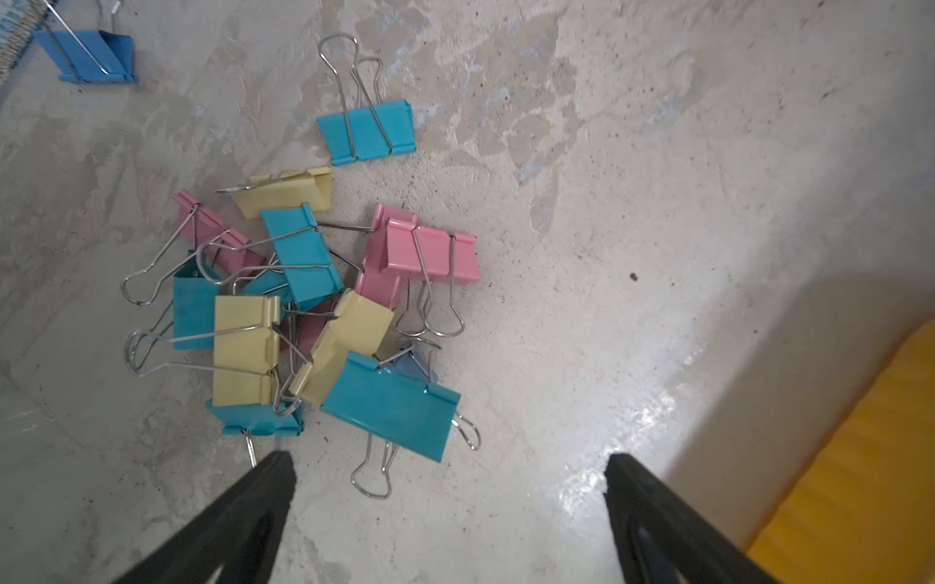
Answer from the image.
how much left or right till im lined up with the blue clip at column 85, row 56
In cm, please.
left: 22.1 cm
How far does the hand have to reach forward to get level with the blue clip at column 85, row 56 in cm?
17.1 cm
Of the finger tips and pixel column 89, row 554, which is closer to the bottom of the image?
pixel column 89, row 554
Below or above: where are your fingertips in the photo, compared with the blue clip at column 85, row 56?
below
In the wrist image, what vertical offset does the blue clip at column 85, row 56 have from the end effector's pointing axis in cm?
up: 11.4 cm
